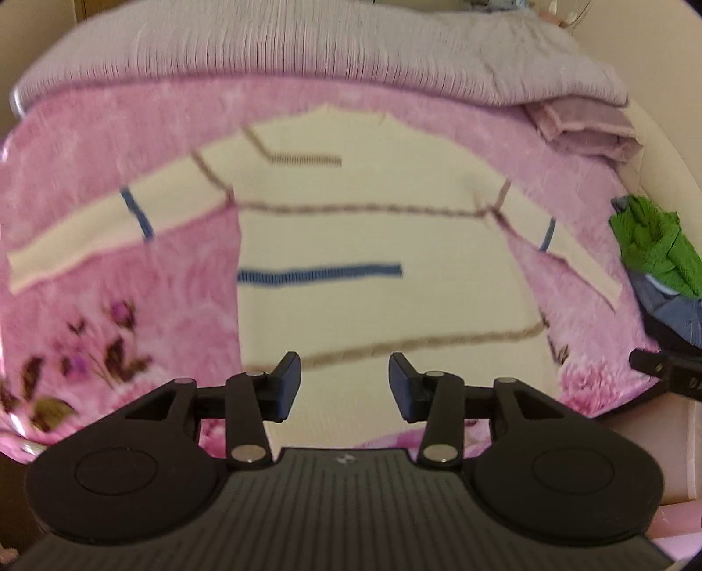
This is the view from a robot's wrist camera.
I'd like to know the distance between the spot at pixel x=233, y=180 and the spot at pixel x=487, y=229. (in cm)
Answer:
About 44.5 cm.
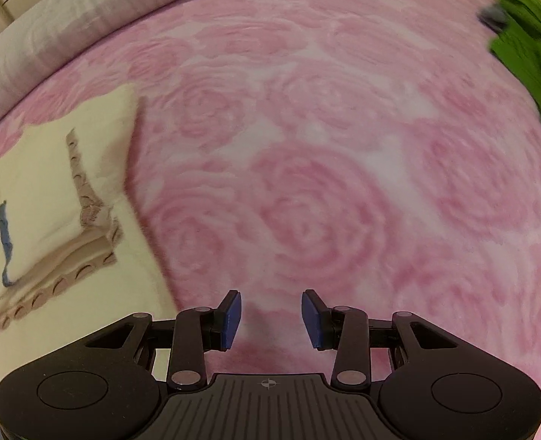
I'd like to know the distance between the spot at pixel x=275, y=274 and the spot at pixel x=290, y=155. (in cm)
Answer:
About 9.4 cm.
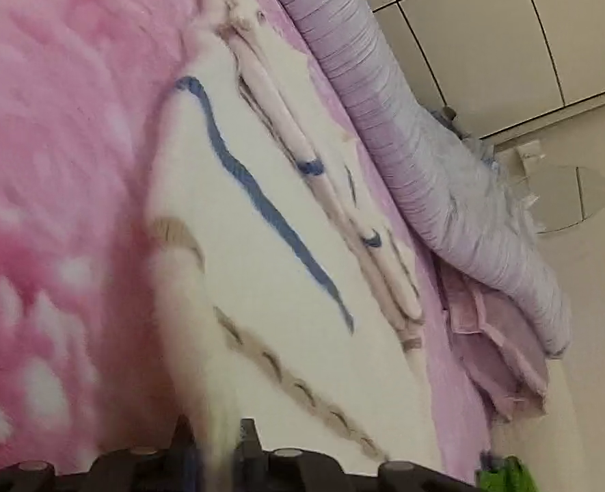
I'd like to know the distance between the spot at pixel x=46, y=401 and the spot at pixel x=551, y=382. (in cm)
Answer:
About 143.6 cm.
